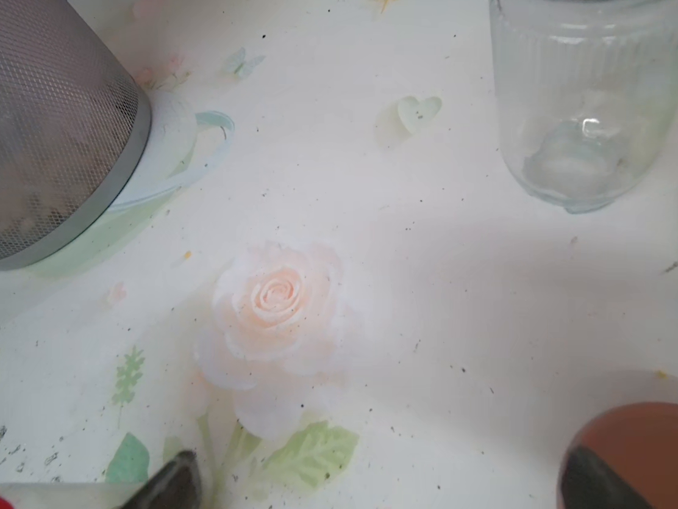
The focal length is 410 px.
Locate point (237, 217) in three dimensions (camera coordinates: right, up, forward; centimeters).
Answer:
(-7.4, 2.6, 31.6)

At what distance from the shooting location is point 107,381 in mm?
297

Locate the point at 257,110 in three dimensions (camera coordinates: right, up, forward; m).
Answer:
(-0.069, 0.118, 0.363)

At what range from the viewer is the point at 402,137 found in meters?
0.290

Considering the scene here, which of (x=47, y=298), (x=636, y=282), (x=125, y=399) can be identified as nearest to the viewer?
(x=636, y=282)

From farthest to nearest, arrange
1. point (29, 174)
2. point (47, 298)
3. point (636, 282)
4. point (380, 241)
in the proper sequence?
point (47, 298)
point (29, 174)
point (380, 241)
point (636, 282)

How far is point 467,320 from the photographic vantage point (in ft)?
0.720

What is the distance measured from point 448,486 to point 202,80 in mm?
385

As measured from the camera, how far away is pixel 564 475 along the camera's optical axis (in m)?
0.092

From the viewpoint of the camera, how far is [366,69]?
0.333 meters

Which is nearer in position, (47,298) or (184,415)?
(184,415)

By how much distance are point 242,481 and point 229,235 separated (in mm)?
151

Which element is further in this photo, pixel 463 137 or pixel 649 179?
pixel 463 137

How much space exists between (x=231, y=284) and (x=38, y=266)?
0.645 ft

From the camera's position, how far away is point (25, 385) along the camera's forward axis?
0.324 metres

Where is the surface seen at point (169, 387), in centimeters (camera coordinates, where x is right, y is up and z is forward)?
(-10.4, -7.7, 27.6)

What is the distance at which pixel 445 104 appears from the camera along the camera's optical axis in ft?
0.945

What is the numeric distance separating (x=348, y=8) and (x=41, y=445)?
0.396 metres

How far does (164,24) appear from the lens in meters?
0.487

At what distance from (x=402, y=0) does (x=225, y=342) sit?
0.305 metres

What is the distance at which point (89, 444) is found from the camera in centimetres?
28.1

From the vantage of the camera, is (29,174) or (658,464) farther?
(29,174)

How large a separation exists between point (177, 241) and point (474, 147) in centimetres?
23.1
